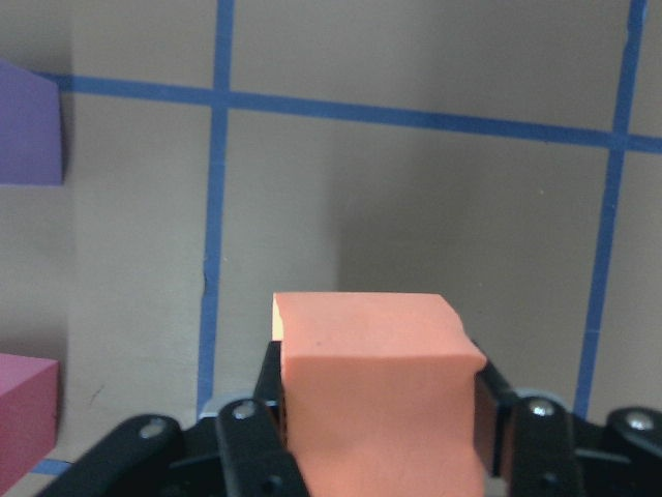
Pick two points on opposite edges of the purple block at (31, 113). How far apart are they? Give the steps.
Actual span ≈ 5.9 cm
Endpoints: (31, 72), (31, 183)
Span in pixels = 183 - 72 = 111 px
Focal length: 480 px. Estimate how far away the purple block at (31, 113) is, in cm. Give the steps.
Distance from the camera = focal length * actual span / span in pixels = 480 * 5.9 / 111 = 25.5 cm
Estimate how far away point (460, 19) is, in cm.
28.3
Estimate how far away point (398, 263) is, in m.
0.300
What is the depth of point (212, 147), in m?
0.289
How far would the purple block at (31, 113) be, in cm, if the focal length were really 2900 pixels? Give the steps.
Distance from the camera = focal length * actual span / span in pixels = 2900 * 5.9 / 111 = 154.1 cm
